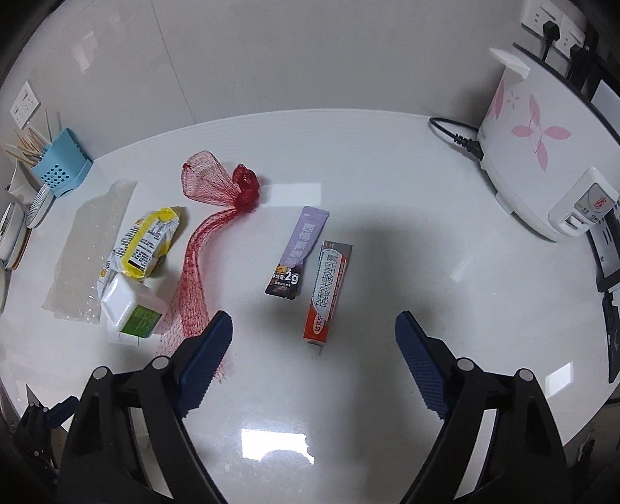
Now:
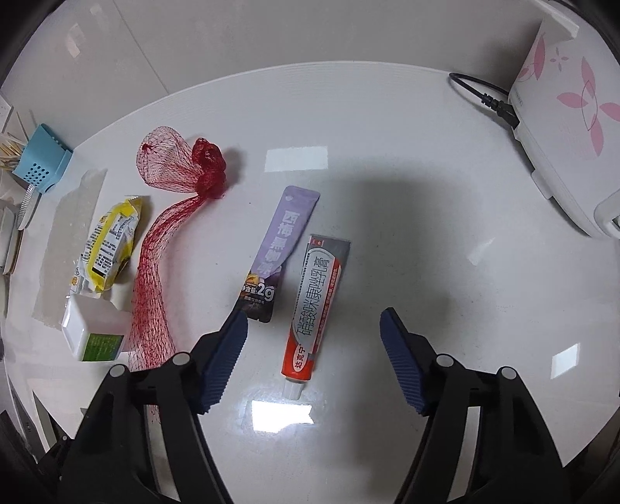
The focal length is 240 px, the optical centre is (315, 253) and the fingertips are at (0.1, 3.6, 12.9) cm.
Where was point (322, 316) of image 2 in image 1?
[334, 294]
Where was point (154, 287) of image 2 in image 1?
[195, 275]
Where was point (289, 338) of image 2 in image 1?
[310, 309]
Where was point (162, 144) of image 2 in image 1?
[199, 166]
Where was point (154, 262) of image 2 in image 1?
[195, 256]
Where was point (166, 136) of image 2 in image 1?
[204, 159]
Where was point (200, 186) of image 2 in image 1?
[239, 201]
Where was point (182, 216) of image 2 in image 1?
[221, 222]
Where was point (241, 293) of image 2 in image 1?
[272, 280]
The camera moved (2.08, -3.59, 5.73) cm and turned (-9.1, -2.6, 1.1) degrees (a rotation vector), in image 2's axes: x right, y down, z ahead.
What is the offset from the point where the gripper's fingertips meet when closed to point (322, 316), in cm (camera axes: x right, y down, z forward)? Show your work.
In image 1: (334, 294)
Lens distortion: small
Corrected for the turn = (334, 294) rotated by (9.1, 2.6, -1.1) degrees = (345, 255)
Disparity in y = 255 − 316 = -61 px
Pixels from centre = 255 − 253 = 2 px
Depth = (focal length × move down − pixels from centre × move ahead) ÷ disparity = (240 × (-3.59) − 2 × 5.73) ÷ (-61) = (-861.6 − 11.46) ÷ (-61) = -873.06 ÷ (-61) = 14.3 cm
Right of the camera = (x − centre x) × depth ÷ focal length = (322 − 315) × 14.3 ÷ 240 = 0.4 cm
Down from the camera = (y − centre y) × depth ÷ focal length = (316 − 253) × 14.3 ÷ 240 = 3.8 cm
Offset = (right, down, depth) − fingertips = (0.4, 3.8, 14.3) − (0.1, 3.6, 12.9) = (0.3, 0.2, 1.4) cm
Between the fingers? maybe
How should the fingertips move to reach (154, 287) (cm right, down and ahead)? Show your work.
In image 1: (195, 275)
Lens distortion: too large to triangulate
Estimated depth ≈ 15.1 cm
Right of the camera ≈ -12.3 cm
Down from the camera ≈ 2.6 cm
Offset = (right, down, depth) − fingertips = (-12.3, 2.6, 15.1) − (0.1, 3.6, 12.9) = (-12.4, -1.0, 2.2) cm
Between the fingers? no
